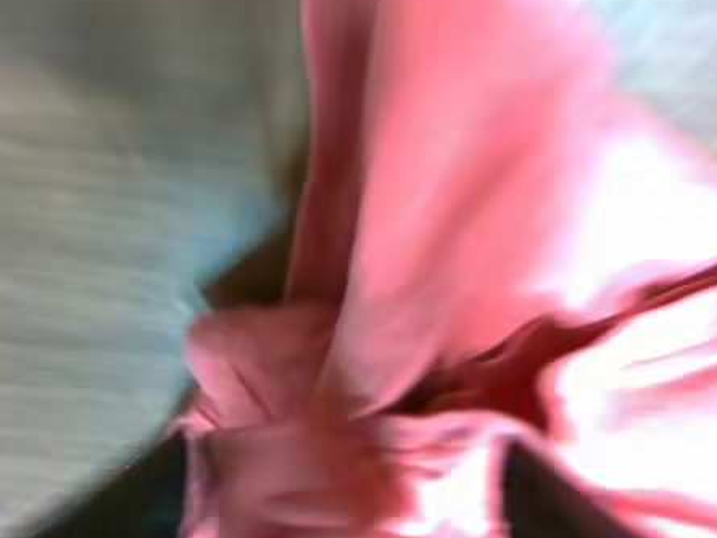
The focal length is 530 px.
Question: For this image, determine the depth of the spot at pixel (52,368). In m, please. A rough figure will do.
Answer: 0.15 m

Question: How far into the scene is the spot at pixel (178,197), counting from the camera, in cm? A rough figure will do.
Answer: 12 cm

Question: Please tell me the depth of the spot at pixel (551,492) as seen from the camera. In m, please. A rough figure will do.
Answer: 0.07 m

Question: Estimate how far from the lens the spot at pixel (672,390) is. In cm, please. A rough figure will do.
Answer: 14 cm

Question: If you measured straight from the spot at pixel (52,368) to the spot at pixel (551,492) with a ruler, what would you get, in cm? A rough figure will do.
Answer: 14 cm

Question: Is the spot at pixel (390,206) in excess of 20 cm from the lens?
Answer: no

